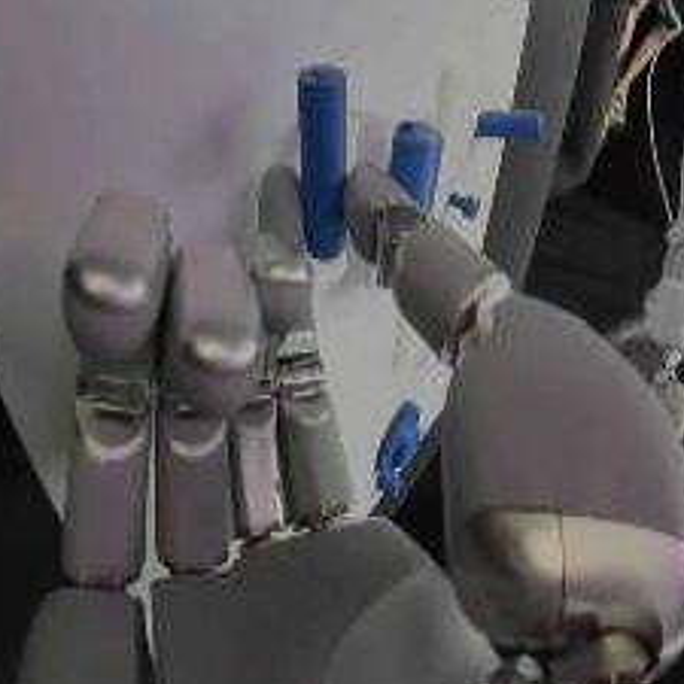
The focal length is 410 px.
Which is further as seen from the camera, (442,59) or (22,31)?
(442,59)

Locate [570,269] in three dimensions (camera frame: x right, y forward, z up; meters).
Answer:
(1.201, 1.931, 0.289)

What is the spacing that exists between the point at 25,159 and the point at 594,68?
1.552 meters

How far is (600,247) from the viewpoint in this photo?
2.174m

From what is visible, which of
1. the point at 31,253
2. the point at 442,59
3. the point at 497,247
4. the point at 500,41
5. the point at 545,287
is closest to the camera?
the point at 31,253

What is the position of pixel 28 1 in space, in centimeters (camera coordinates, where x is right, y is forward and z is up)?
(-6.8, 5.9, 5.6)

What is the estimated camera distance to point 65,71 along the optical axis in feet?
0.240

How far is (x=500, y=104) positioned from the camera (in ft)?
0.965

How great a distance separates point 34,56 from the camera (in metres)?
0.066

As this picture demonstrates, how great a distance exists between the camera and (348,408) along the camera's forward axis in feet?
0.865

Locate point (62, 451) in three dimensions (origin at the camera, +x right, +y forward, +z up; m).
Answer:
(-0.087, 0.110, -0.029)

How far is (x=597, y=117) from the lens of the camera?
1.184 m

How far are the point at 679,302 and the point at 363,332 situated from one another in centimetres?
29.1

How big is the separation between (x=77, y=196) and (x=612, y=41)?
61.61 inches

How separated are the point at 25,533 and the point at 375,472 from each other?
0.290 m

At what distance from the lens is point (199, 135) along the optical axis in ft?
0.359

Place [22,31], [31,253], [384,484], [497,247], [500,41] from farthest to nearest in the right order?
[497,247] > [384,484] > [500,41] > [31,253] > [22,31]

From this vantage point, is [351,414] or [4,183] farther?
[351,414]

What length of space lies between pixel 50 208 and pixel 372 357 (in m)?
0.206

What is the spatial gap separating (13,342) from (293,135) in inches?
4.13

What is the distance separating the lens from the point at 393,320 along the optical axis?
0.269 metres

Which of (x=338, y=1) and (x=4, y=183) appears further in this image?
(x=338, y=1)

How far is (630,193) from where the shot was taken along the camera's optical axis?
265.5 centimetres
